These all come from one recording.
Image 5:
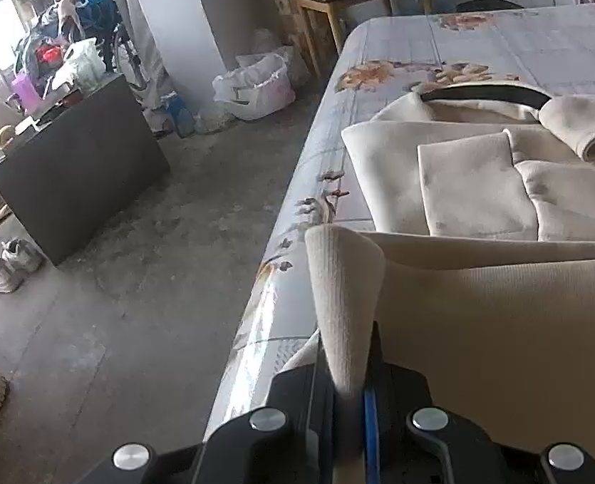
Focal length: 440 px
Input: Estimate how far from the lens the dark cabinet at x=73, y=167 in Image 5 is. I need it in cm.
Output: 129.5 cm
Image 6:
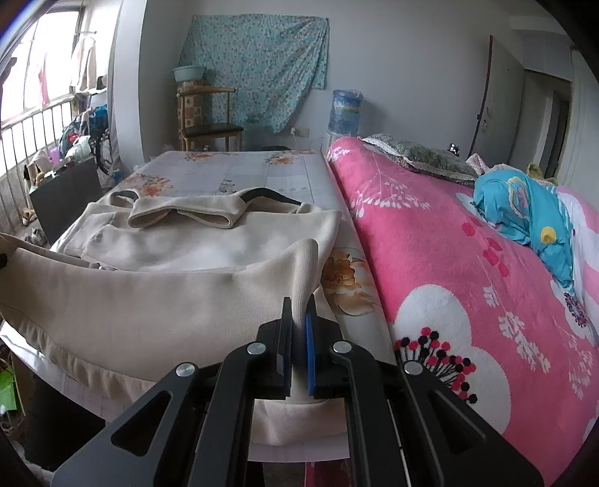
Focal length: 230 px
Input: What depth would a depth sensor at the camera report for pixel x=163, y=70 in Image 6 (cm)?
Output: 126.1 cm
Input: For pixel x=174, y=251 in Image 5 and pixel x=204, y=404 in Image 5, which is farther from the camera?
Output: pixel x=174, y=251 in Image 5
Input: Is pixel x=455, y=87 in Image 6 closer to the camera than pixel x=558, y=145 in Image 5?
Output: nope
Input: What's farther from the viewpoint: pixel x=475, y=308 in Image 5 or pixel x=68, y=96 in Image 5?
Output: pixel x=68, y=96 in Image 5
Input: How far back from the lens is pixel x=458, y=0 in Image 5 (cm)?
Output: 175.3 cm
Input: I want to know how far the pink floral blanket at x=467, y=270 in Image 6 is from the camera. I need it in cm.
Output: 27.9 cm
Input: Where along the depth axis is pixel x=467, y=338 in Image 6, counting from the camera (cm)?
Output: 18.9 cm
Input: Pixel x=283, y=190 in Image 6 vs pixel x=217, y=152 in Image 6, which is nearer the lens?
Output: pixel x=283, y=190 in Image 6
